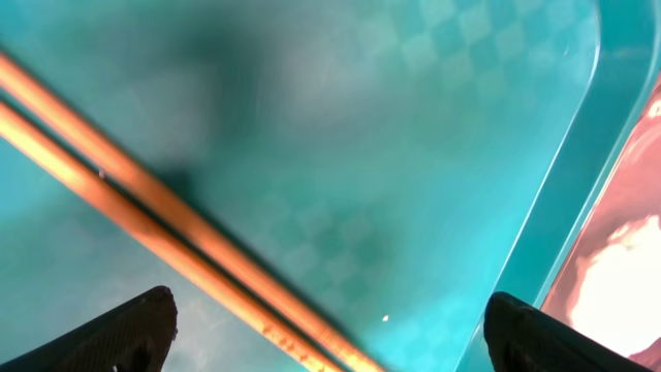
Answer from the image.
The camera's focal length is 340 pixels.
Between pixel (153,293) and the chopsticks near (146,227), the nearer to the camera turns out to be pixel (153,293).
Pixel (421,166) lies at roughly 13.9 centimeters from the camera.
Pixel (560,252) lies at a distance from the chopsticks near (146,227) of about 17.2 centimeters.
